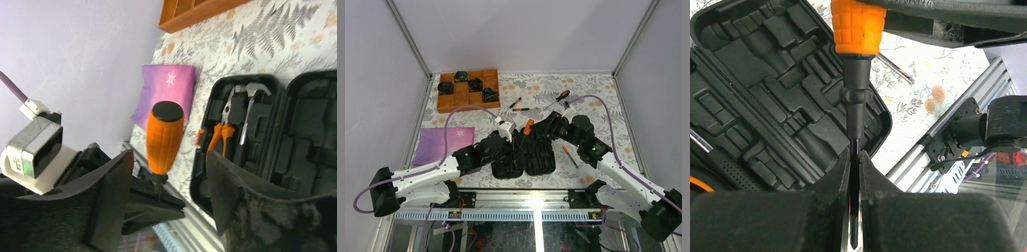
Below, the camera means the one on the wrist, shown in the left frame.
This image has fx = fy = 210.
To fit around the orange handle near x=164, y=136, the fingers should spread 2.6 centimetres.
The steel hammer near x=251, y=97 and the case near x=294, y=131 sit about 9.0 centimetres from each other.
